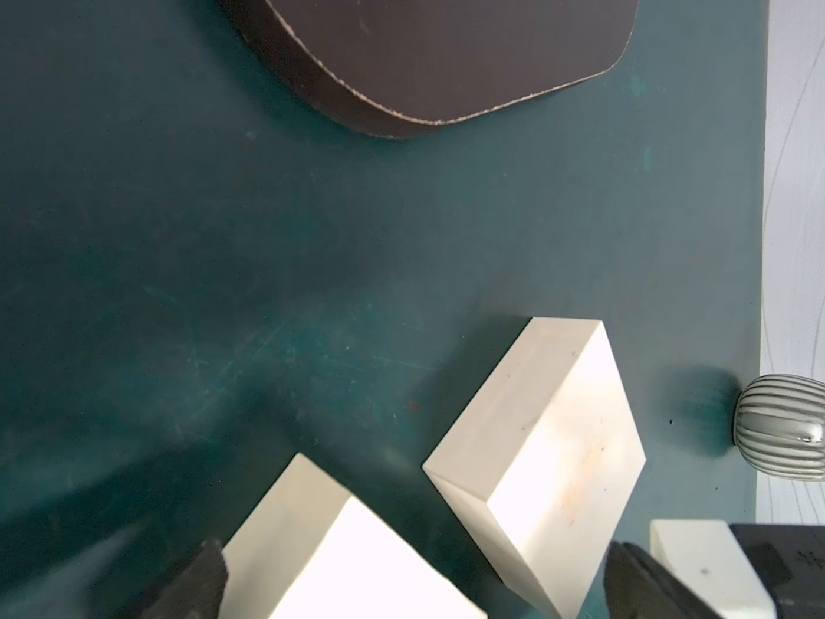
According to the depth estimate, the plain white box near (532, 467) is 145 mm from the camera.
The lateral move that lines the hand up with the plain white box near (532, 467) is 41 mm right.
